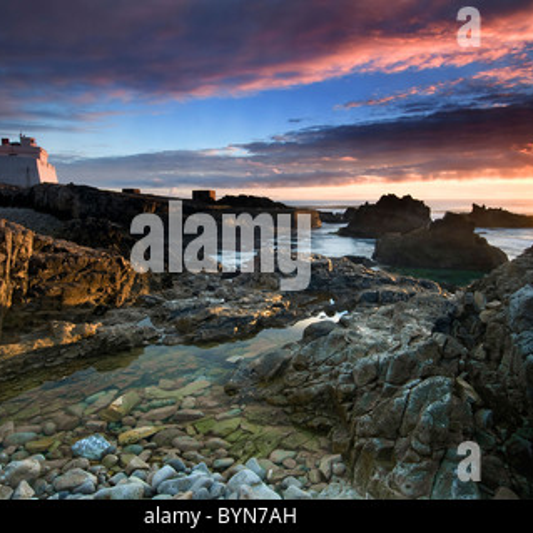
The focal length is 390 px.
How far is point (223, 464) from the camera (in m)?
5.40
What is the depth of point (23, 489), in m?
4.66
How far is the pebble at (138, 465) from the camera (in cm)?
525.8
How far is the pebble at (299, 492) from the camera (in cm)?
453.1
